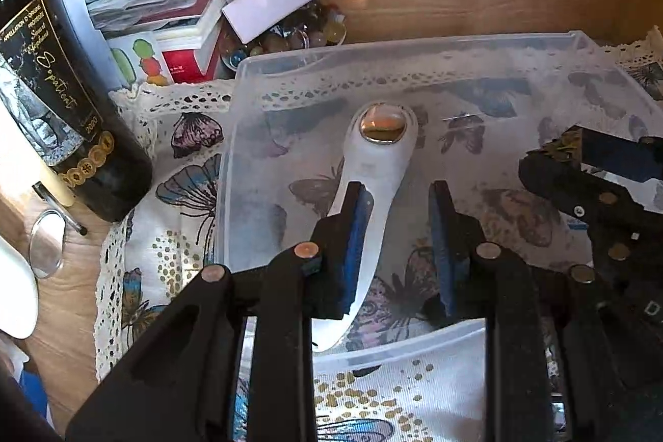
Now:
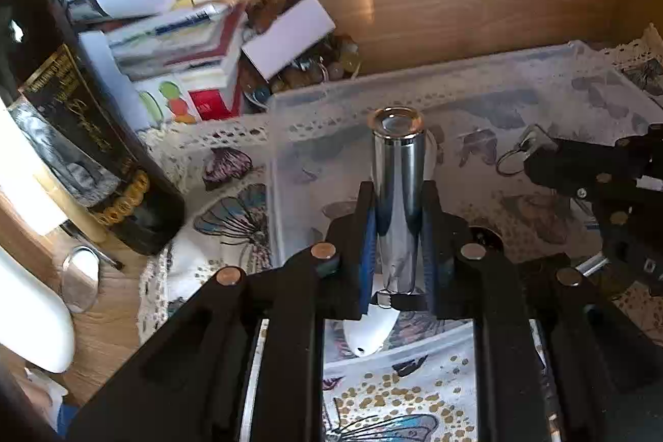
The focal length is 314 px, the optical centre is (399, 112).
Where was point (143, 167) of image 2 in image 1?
[110, 129]
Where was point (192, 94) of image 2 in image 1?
[165, 54]
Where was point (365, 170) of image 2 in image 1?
[339, 146]
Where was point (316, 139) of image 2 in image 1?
[291, 110]
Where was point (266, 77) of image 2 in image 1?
[244, 42]
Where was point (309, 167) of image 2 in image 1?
[280, 139]
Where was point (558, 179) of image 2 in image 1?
moved
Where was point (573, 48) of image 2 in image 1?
[574, 39]
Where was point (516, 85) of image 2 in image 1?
[510, 73]
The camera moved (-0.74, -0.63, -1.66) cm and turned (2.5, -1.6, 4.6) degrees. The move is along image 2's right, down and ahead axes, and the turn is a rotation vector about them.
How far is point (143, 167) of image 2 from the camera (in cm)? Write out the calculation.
Same point in image 1: (110, 129)
Lens distortion: too large to triangulate
Estimated depth ~ 15.8 cm
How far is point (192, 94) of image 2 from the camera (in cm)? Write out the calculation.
Same point in image 1: (165, 54)
Lens distortion: too large to triangulate
Estimated depth ~ 18.7 cm
